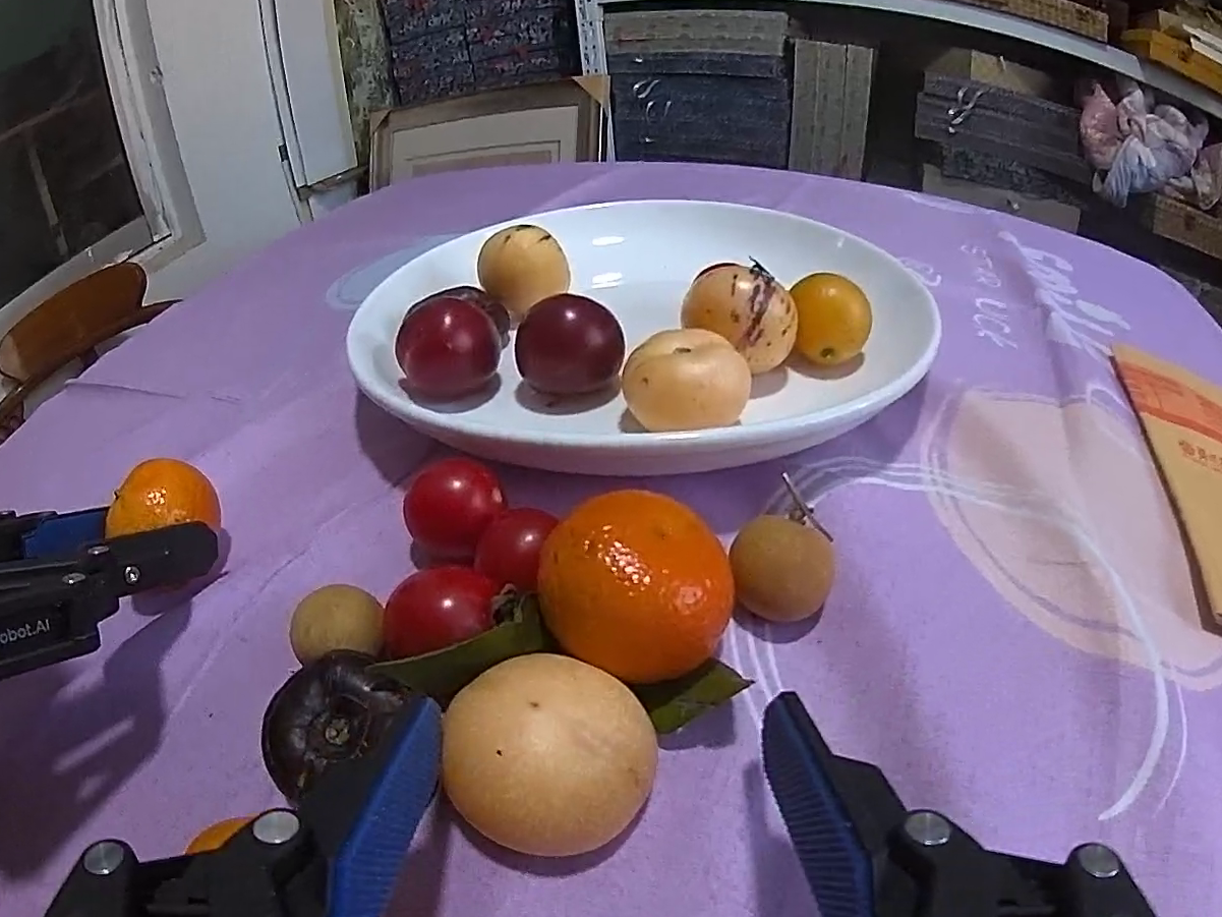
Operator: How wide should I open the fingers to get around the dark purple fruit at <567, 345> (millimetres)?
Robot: 41 millimetres.
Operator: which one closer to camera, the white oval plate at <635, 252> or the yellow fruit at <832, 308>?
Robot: The yellow fruit.
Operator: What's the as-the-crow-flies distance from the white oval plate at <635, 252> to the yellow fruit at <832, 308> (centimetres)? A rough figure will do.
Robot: 16 centimetres.
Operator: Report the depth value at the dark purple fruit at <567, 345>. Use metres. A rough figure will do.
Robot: 0.21 metres.
